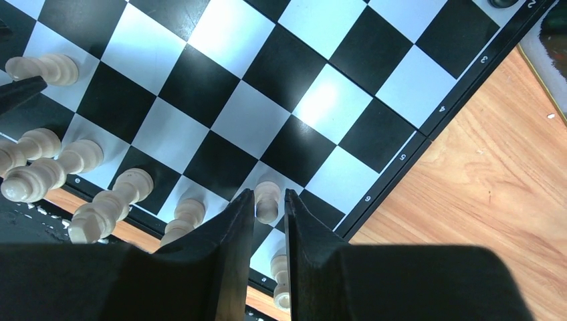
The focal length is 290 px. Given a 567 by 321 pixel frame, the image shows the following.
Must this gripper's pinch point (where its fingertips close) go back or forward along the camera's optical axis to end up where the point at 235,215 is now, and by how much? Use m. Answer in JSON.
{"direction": "back", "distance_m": 0.045}

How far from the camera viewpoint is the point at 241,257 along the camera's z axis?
0.10 m

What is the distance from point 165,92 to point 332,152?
9.5 centimetres

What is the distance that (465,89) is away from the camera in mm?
155

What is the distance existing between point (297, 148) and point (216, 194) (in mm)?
55

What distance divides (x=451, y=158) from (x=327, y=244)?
146 mm

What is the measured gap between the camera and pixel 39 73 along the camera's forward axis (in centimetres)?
12.3

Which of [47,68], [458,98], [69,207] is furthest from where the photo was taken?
[69,207]

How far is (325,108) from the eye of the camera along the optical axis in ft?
0.51

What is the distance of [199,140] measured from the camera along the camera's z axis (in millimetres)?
157

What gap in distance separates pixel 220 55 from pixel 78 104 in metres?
0.08

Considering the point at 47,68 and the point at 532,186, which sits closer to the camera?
the point at 47,68

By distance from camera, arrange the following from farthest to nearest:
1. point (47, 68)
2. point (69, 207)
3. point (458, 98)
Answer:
point (69, 207) > point (458, 98) > point (47, 68)

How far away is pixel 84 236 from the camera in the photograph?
11.2 centimetres

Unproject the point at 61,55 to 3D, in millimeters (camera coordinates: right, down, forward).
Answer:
(-105, -49, 137)

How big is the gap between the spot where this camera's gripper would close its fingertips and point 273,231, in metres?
0.04

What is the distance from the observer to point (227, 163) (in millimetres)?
162

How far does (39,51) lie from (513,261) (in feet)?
1.07

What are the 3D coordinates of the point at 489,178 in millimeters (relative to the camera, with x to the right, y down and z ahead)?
(139, 13, 190)

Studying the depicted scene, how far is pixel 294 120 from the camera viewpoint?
0.15 m

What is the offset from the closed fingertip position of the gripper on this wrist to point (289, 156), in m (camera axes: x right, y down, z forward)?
(0.011, -0.021, 0.013)

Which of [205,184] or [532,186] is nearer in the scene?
[205,184]

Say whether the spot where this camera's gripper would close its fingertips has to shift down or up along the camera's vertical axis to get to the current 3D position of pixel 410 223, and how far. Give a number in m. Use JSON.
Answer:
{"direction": "down", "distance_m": 0.025}

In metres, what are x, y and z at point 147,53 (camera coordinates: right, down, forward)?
(-0.066, -0.052, 0.142)

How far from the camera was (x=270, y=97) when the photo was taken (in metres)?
0.15

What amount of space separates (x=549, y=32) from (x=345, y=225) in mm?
146
